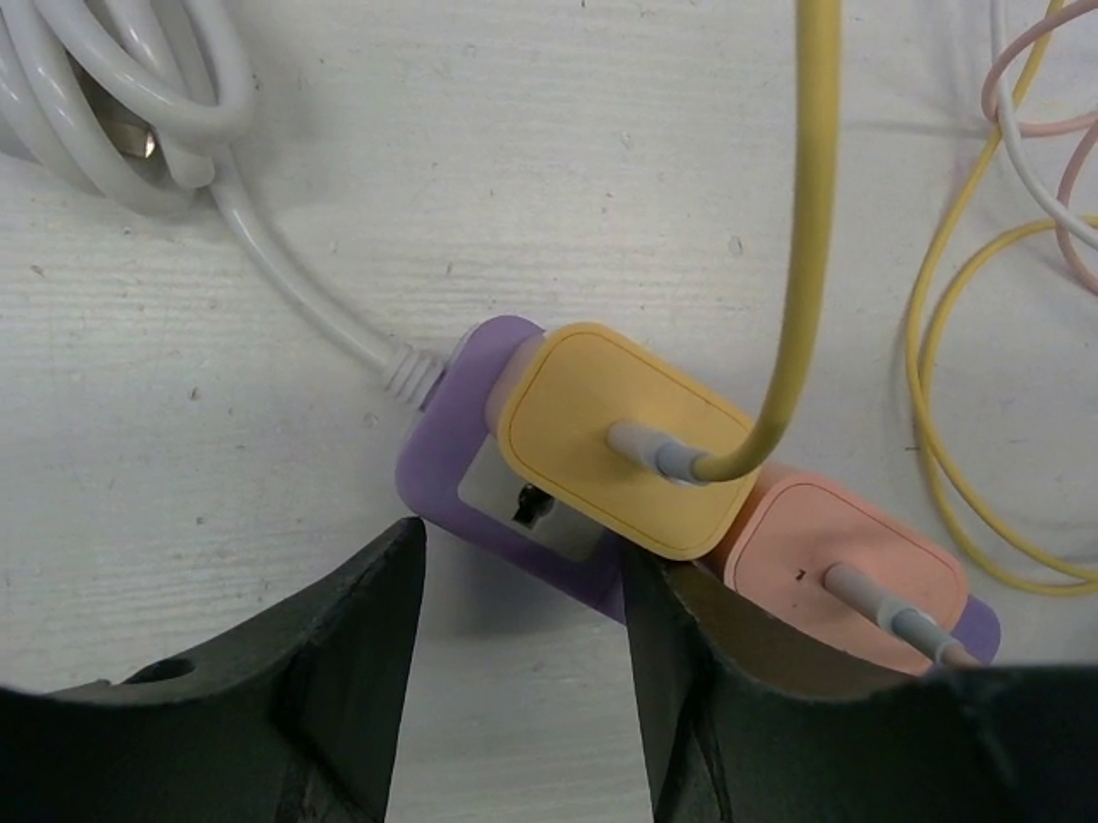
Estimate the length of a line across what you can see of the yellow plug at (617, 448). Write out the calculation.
Actual size: about 2.8 cm
Edge pixels: (580, 510), (668, 363)
Size in the image = sqrt((668 - 580)^2 + (510 - 363)^2) = 171 px
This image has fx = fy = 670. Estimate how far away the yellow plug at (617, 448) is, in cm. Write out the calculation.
Distance from the camera = focal length * actual size / size in the image = 670 * 2.8 / 171 = 11.0 cm
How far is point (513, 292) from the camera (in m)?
0.172
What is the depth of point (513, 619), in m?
0.177
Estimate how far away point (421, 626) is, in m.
0.173
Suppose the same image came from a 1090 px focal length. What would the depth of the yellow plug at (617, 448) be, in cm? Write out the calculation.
Distance from the camera = focal length * actual size / size in the image = 1090 * 2.8 / 171 = 17.8 cm
